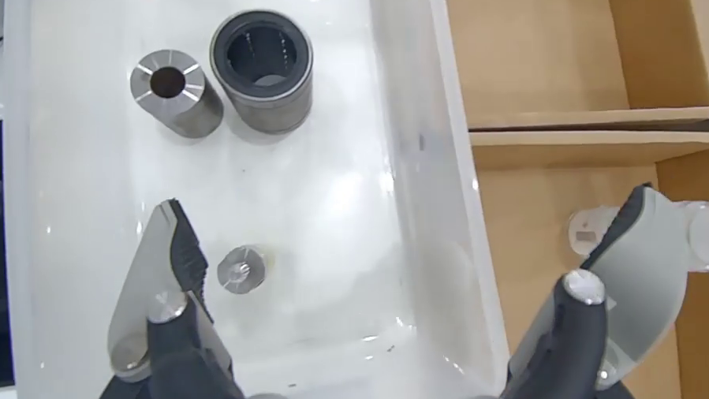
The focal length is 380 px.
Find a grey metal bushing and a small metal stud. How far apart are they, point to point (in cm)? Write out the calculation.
Grey metal bushing: pixel (171, 91), depth ≈ 20.7 cm
Small metal stud: pixel (242, 268), depth ≈ 19.9 cm
Offset across the image ≈ 10.5 cm
Depth offset = 20.7 - 19.9 = 0.8 cm
Distance = √(offset across the image² + depth offset²) = √(10.5² + 0.8²) = 10.5 cm
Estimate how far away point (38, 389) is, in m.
0.134
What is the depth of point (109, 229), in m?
0.229
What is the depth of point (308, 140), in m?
0.263
